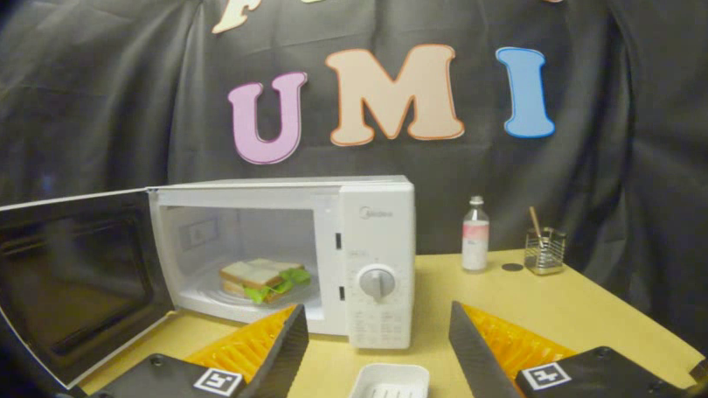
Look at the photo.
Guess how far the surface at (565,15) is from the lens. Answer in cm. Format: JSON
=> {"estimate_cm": 52.0}
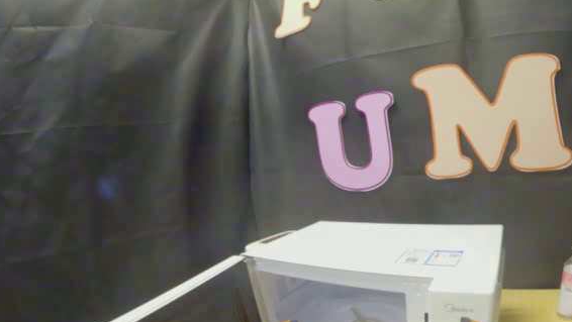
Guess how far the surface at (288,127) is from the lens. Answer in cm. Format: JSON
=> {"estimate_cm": 107.6}
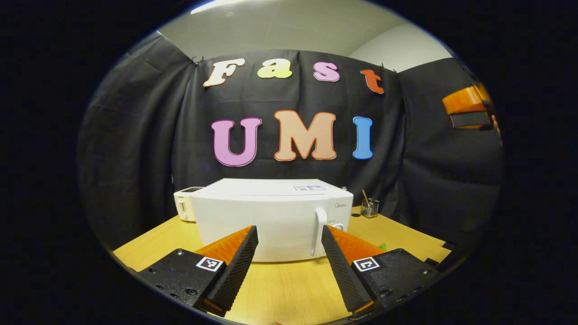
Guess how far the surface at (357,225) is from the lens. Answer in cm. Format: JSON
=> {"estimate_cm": 56.2}
